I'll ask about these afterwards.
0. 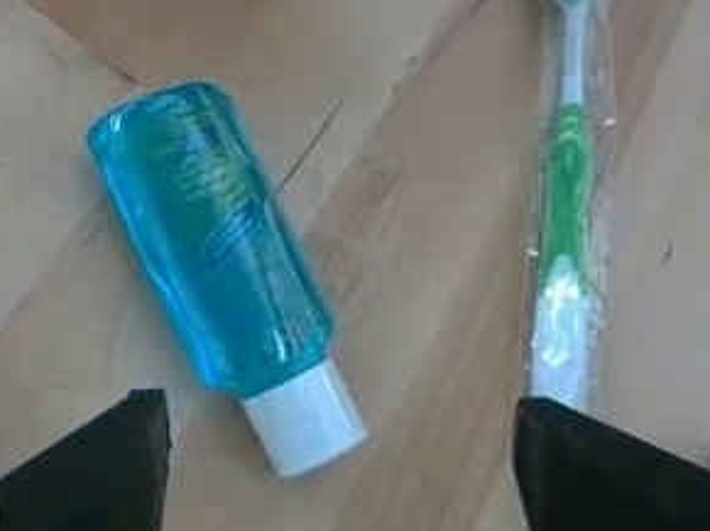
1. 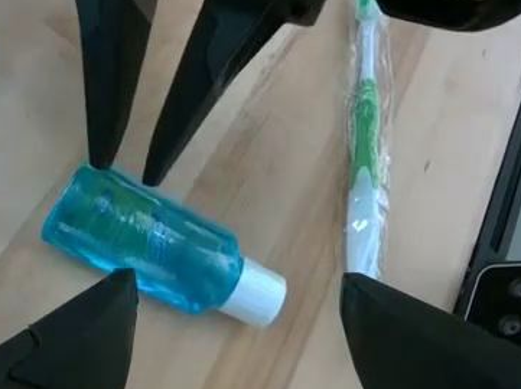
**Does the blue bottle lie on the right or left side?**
Left

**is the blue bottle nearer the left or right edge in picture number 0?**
Left

